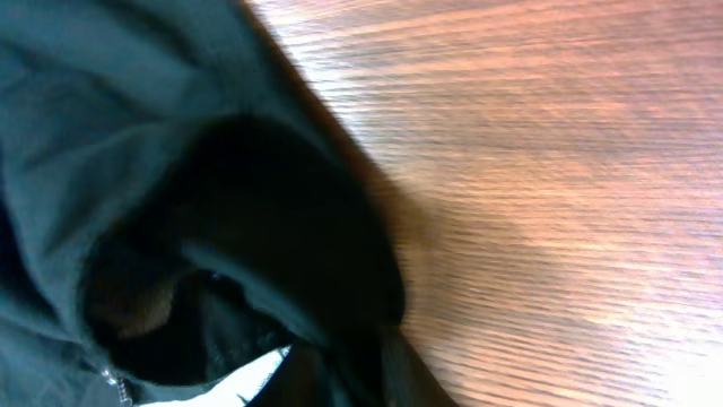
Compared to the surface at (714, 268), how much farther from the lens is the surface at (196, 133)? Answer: 4.7 cm.
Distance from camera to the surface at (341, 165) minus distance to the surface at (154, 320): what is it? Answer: -2.9 cm.
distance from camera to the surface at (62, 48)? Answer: 15.9 cm.
